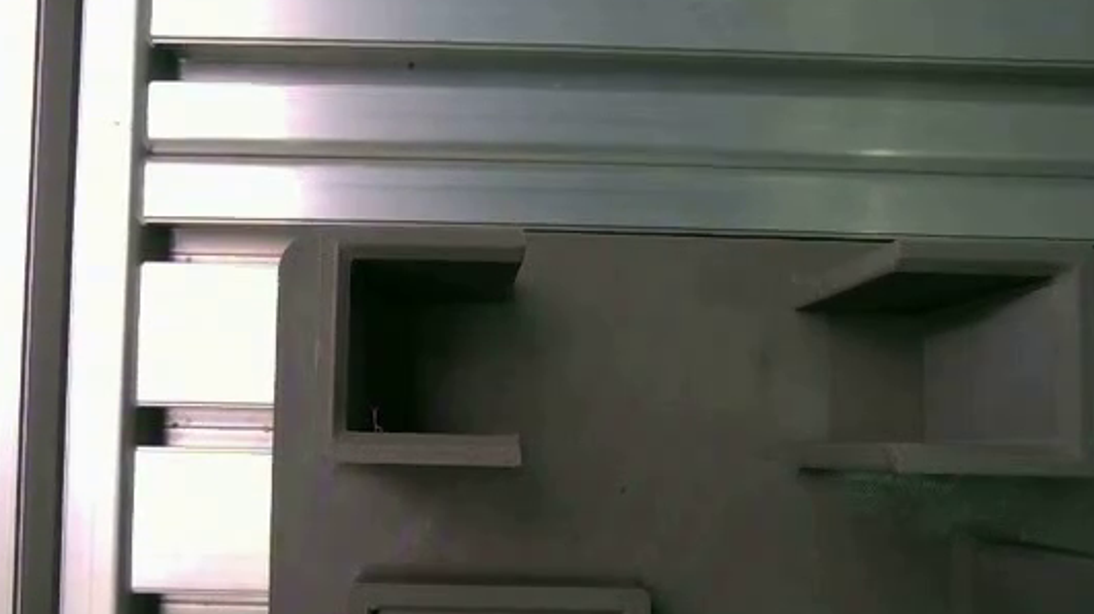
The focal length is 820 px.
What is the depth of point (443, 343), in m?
0.171
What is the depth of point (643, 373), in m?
0.171
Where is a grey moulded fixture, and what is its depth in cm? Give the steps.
Position in the image: (969, 365)
Edge pixels: (950, 472), (954, 242)
Span in the image = √((954 − 950)² + (472 − 242)²) = 230 px
True span ≈ 3.9 cm
Distance from the camera = focal length × true span / span in the image = 820 × 3.9 / 230 = 13.9 cm
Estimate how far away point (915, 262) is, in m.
0.135
